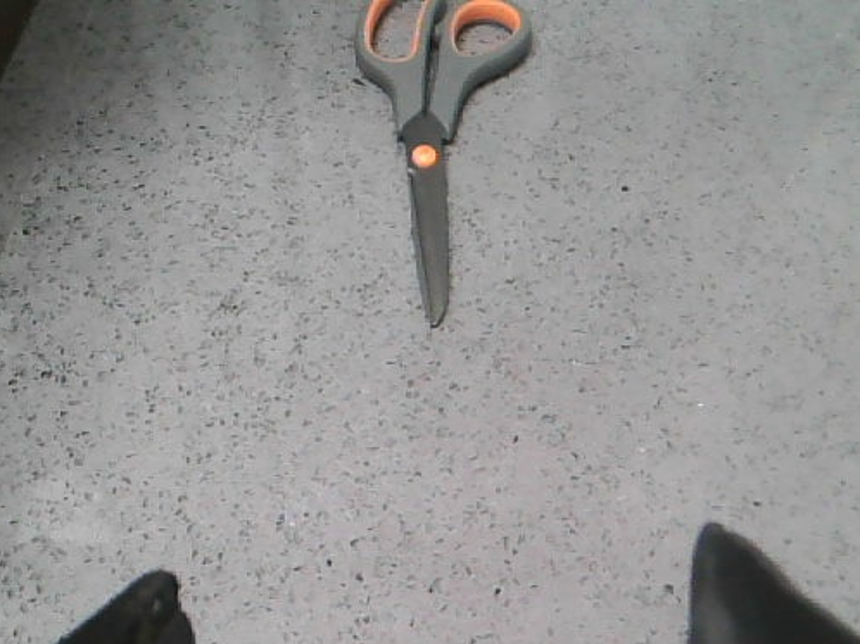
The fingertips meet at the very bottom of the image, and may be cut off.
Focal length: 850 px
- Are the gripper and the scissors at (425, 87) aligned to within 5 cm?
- No.
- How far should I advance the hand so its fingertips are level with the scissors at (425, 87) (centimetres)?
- 29.1 cm.
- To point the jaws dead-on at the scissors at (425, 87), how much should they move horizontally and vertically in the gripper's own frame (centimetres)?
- Left 0.7 cm, up 6.6 cm.
